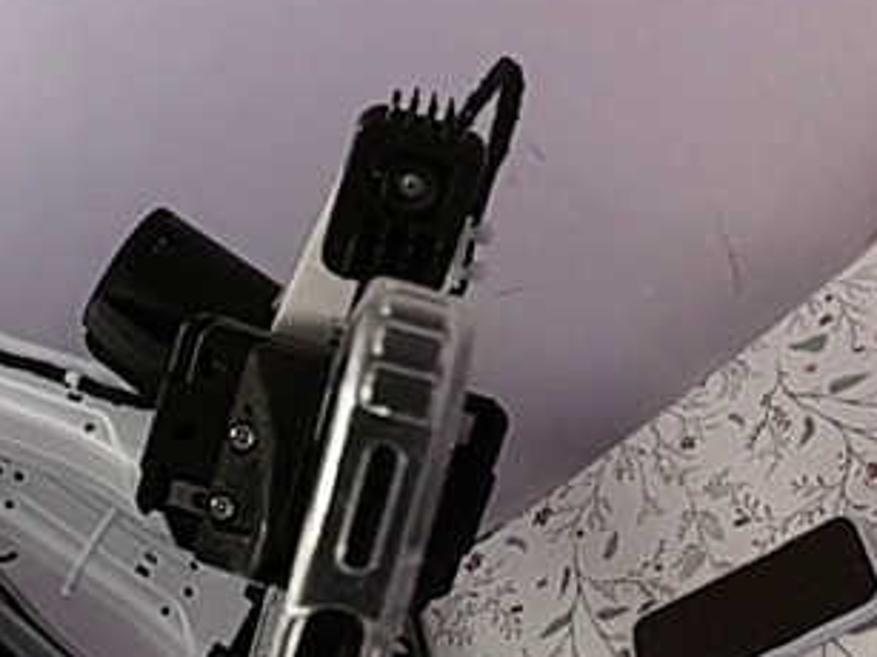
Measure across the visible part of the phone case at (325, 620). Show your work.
Real size ≈ 1.1 cm
Opposite edges: (278, 607), (396, 641)
Size in the image = √((396 − 278)² + (641 − 607)²) = 123 px
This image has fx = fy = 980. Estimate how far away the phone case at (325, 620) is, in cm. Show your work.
Distance = focal length × real size ÷ size in the image = 980 × 1.1 ÷ 123 = 8.8 cm
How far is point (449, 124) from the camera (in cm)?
24.8
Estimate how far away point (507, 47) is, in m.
0.675
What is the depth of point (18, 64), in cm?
65.8
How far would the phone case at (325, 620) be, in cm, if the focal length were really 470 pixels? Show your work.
Distance = focal length × real size ÷ size in the image = 470 × 1.1 ÷ 123 = 4.2 cm
